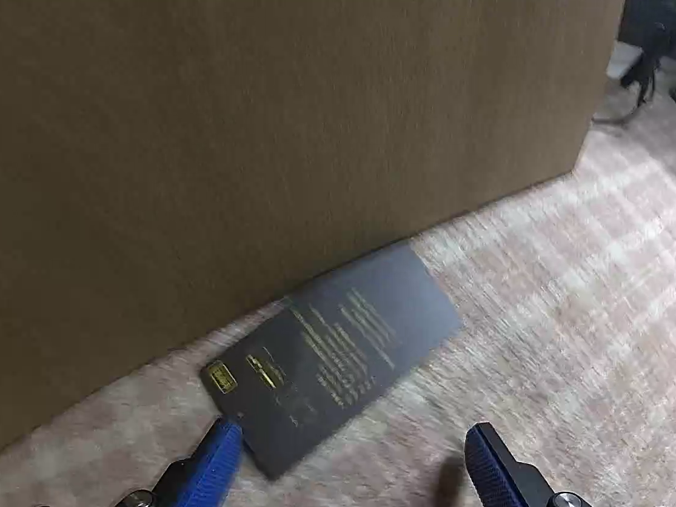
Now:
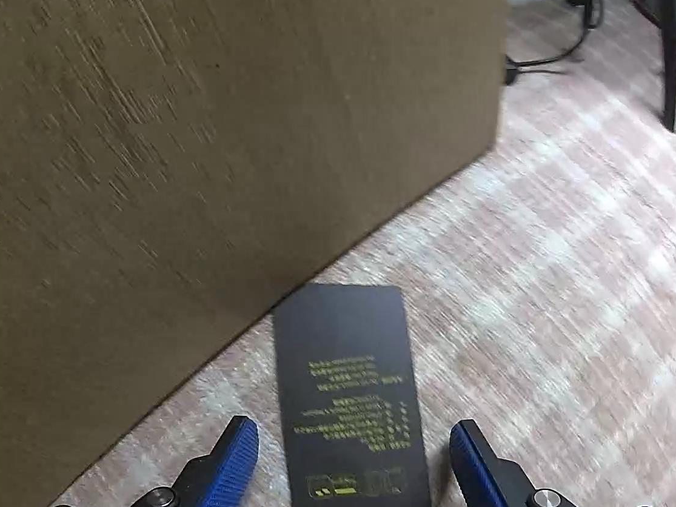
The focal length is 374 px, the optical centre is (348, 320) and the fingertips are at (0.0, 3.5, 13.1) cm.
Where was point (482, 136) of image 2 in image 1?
[560, 164]
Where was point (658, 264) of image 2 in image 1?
out of view
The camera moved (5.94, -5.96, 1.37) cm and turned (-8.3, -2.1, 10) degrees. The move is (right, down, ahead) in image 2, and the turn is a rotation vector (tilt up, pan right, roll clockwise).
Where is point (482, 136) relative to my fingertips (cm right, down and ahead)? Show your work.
In image 1: (560, 164)
Lens distortion: too large to triangulate
Depth by eye ≈ 14.8 cm
Right of the camera ≈ 6.1 cm
Down from the camera ≈ -8.4 cm
From the fingertips = (right, down, depth) - fingertips = (6.1, -8.4, 14.8) - (0.0, 3.5, 13.1) = (6.1, -11.9, 1.7) cm
Would the fingertips close on that exact spot? no
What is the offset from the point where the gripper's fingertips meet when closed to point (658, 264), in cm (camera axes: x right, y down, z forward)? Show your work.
In image 1: out of view, so can't triangulate
Depth by eye ≈ 14.3 cm
Right of the camera ≈ 16.2 cm
Down from the camera ≈ -2.9 cm
From the fingertips = (right, down, depth) - fingertips = (16.2, -2.9, 14.3) - (0.0, 3.5, 13.1) = (16.2, -6.4, 1.2) cm
Would the fingertips close on that exact spot? no
